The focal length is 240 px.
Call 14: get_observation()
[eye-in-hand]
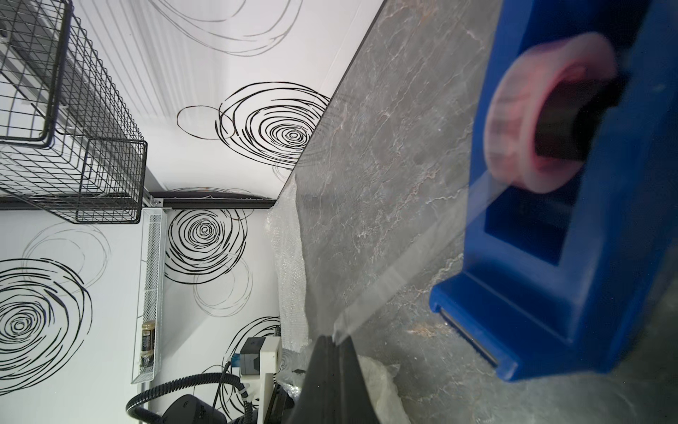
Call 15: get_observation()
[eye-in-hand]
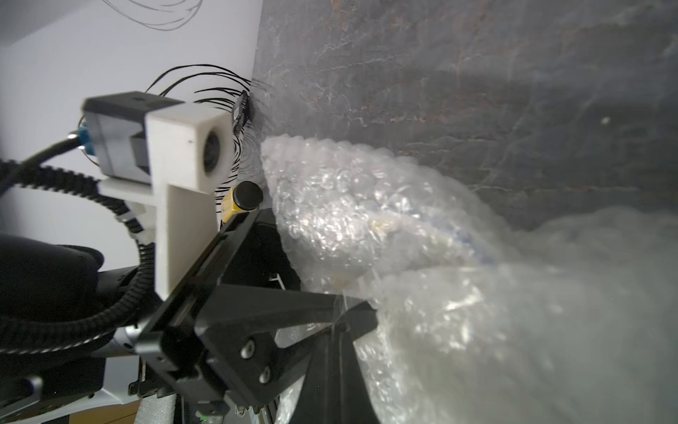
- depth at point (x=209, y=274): 121 millimetres.
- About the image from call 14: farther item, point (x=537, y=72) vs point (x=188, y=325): Point (x=188, y=325).
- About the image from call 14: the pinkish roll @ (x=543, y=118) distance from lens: 75 millimetres.
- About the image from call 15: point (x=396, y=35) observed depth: 168 millimetres.
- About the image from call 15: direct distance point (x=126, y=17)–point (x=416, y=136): 528 millimetres.
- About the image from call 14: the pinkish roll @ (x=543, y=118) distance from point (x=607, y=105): 14 millimetres.
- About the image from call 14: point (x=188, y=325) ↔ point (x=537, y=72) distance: 957 millimetres.
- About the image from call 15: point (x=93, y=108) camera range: 90 millimetres.
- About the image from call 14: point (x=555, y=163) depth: 81 millimetres.
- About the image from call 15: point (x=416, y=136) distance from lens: 153 millimetres.
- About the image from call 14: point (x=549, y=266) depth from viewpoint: 89 millimetres.
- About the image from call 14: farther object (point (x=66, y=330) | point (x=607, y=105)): Point (x=66, y=330).
